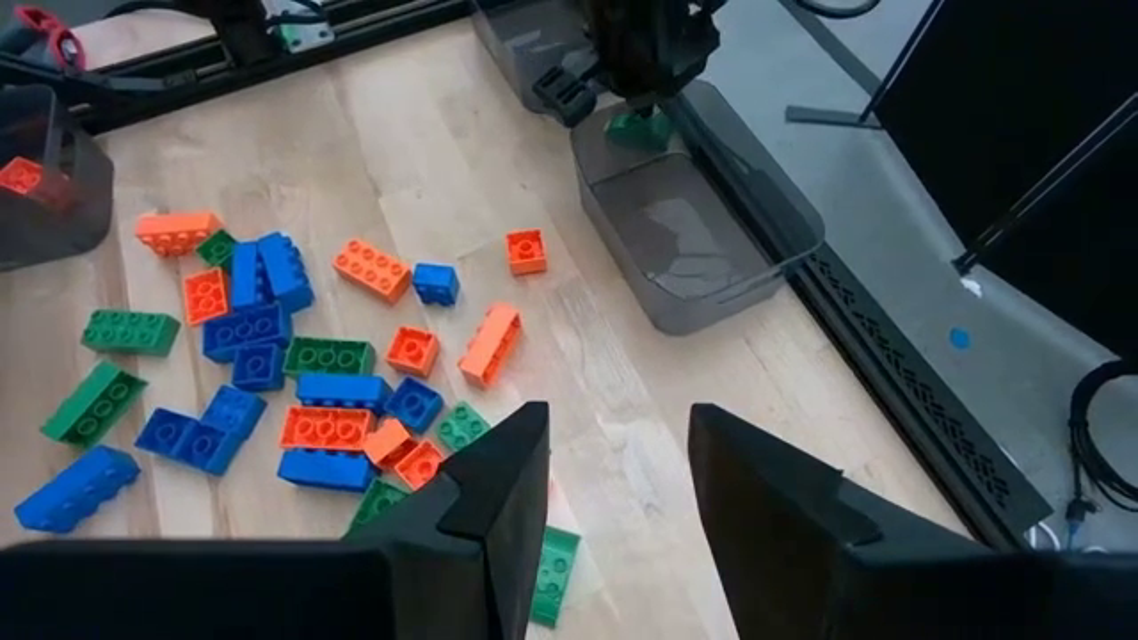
<question>If a robot misplaced the orange brick @ x=365, y=265 onto the blue block @ x=89, y=482's location, which direction in the image fixes it, left or right? Format: JSON</question>
<answer>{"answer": "right"}</answer>
<question>If a vertical line is drawn on the image halfway between the orange brick @ x=365, y=265 and the blue block @ x=89, y=482, is the blue block @ x=89, y=482 to its right or left? Format: JSON</question>
<answer>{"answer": "left"}</answer>
